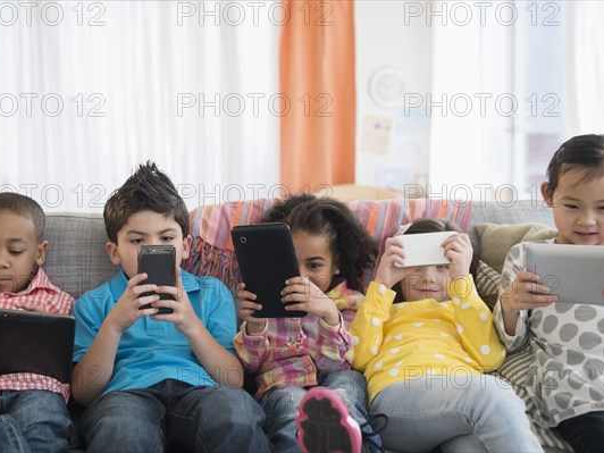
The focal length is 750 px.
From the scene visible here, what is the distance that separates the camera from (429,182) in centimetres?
426

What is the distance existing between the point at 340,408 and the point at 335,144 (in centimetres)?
314

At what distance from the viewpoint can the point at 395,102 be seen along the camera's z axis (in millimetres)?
4343

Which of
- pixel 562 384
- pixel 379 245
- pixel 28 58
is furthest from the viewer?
pixel 28 58

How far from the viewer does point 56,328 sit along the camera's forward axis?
4.98ft

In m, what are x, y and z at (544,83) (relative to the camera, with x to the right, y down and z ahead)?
(1.29, -0.76, 4.04)

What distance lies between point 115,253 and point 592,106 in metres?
2.48

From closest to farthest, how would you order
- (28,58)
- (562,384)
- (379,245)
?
1. (562,384)
2. (379,245)
3. (28,58)

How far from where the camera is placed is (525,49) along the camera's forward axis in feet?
13.4

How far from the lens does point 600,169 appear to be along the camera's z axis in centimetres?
172

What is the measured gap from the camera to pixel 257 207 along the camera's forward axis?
2061 mm

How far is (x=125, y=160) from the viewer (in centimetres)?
414

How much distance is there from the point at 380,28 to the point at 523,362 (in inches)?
116

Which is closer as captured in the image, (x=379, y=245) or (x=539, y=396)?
(x=539, y=396)

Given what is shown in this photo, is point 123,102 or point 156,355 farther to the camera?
point 123,102

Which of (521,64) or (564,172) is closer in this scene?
(564,172)

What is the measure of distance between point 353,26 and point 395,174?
2.88 feet

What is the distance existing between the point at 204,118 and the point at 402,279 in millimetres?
2520

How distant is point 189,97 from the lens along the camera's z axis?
4.17 metres

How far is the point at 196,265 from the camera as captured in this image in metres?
1.97

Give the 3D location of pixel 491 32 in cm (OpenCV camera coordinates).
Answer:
(103, -106, 412)

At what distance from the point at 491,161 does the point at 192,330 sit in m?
2.92

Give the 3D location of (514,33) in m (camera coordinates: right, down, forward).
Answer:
(1.15, -1.04, 4.08)
